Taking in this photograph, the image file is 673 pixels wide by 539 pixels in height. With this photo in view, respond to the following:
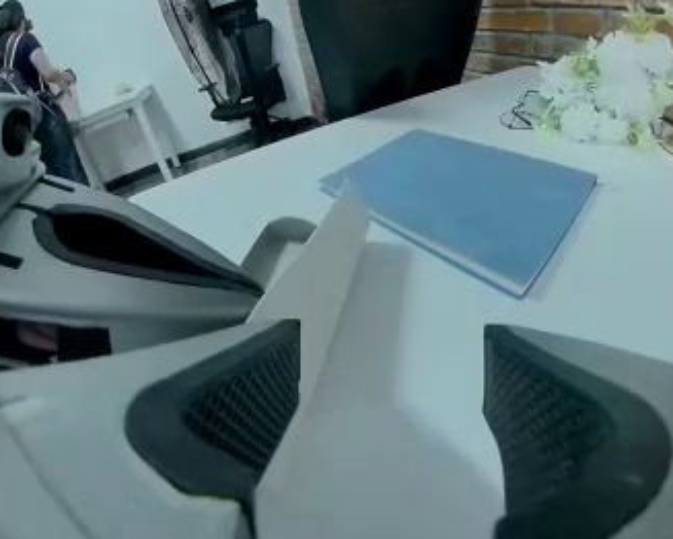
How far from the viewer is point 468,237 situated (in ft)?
0.64

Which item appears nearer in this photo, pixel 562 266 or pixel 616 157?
pixel 562 266

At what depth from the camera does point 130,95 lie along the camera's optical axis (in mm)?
1854

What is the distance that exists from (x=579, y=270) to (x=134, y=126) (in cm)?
309.8

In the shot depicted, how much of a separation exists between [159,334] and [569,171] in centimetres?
29.2

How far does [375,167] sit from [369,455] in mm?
239

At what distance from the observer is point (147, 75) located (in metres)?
2.13

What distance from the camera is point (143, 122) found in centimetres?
198.3

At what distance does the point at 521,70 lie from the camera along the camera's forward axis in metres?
0.48

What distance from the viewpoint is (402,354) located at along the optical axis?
16.5cm

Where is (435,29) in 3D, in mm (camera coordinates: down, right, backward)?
(-440, 174, -447)

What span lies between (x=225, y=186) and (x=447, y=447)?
1.130 ft

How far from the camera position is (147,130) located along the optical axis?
6.685 ft

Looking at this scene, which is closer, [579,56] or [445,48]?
[579,56]

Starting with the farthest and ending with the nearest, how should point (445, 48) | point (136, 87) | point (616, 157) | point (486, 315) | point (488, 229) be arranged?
1. point (136, 87)
2. point (445, 48)
3. point (616, 157)
4. point (488, 229)
5. point (486, 315)

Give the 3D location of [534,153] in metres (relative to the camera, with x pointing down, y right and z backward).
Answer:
(-0.108, 0.197, -0.258)

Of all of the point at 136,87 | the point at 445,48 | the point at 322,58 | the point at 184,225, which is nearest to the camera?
the point at 184,225

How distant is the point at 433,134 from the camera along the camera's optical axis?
32.0 centimetres

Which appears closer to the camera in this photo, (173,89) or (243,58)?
(243,58)

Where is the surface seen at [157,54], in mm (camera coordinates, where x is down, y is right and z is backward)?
(-1613, -1553, -2046)

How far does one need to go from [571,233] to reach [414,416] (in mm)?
157

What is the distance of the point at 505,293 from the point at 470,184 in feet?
0.35

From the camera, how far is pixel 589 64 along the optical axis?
202 mm
